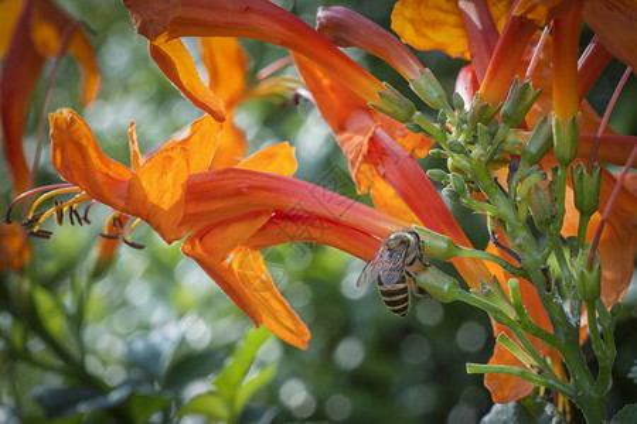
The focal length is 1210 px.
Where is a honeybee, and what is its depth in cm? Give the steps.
Location: (397, 270)
Edge pixels: (388, 308), (404, 231)
Span in the image = √((404 - 388)² + (308 - 231)²) = 79 px
Actual span ≈ 1.2 cm
Distance = focal length · actual span / span in the image = 1210 · 1.2 / 79 = 18.4 cm
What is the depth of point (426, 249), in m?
0.171
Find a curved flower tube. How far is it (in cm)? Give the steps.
Location: (221, 208)
Edge pixels: (51, 146), (365, 259)
Span in the image = √((365 - 51)² + (259 - 146)²) = 334 px
Actual span ≈ 5.0 cm
Distance = focal length · actual span / span in the image = 1210 · 5.0 / 334 = 18.1 cm
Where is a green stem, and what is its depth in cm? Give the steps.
Location: (521, 375)
Edge pixels: (467, 363), (572, 390)
Span in the image = √((572 - 467)² + (390 - 363)²) = 108 px
Actual span ≈ 1.4 cm
Distance = focal length · actual span / span in the image = 1210 · 1.4 / 108 = 15.7 cm
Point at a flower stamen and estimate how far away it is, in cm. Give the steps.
Location: (55, 211)
Edge pixels: (23, 224), (87, 194)
Span in the image = √((87 - 23)² + (224 - 194)²) = 71 px
Actual span ≈ 1.1 cm
Distance = focal length · actual span / span in the image = 1210 · 1.1 / 71 = 18.7 cm
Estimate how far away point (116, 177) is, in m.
0.179
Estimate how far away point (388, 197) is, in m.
0.192
